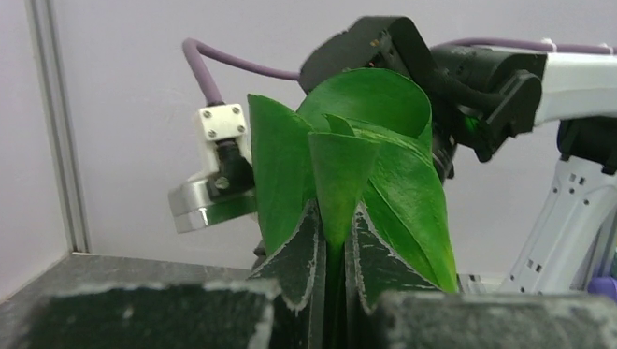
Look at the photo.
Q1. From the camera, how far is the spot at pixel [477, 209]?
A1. about 28.8 in

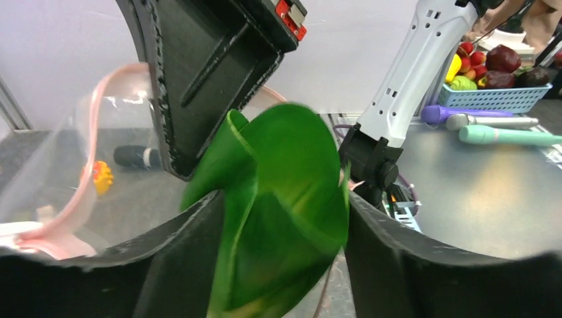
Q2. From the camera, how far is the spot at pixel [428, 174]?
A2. about 22.9 in

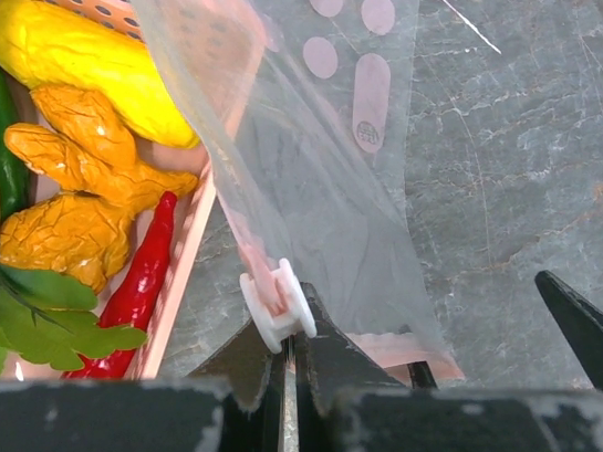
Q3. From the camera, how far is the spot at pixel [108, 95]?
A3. about 9.6 in

